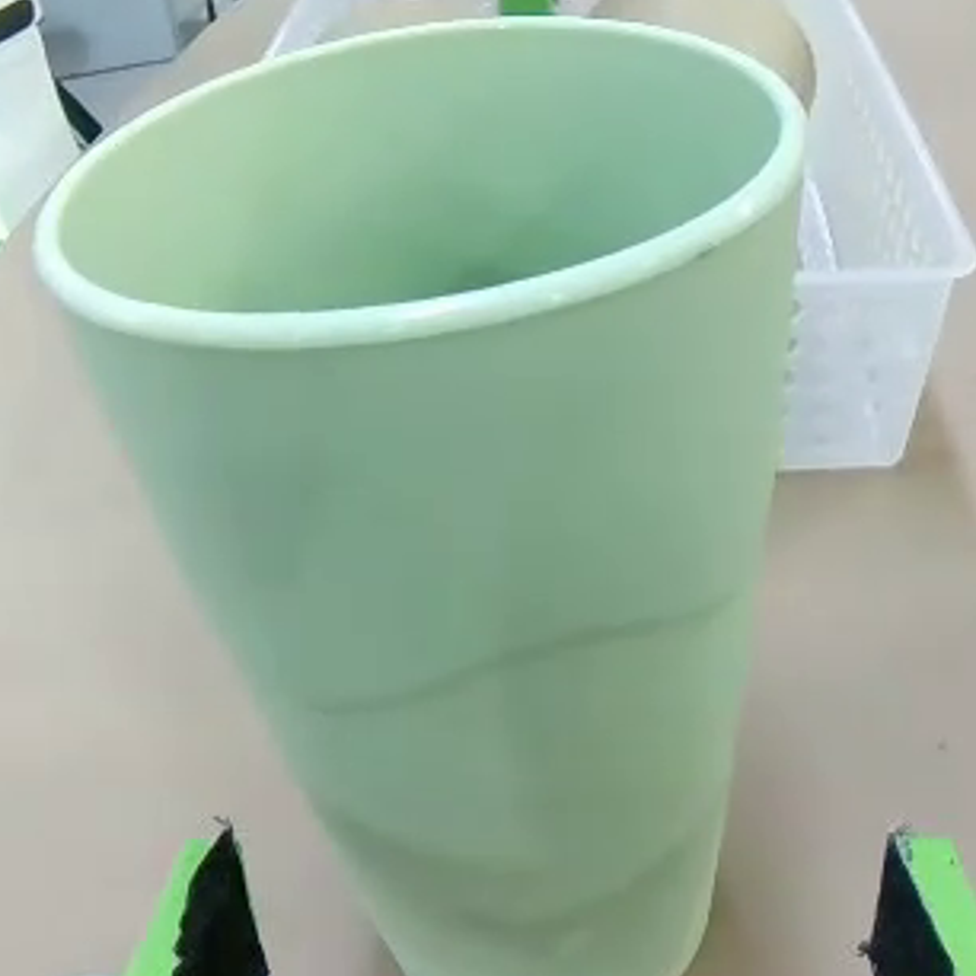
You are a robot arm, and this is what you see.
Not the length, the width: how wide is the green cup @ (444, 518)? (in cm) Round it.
7 cm
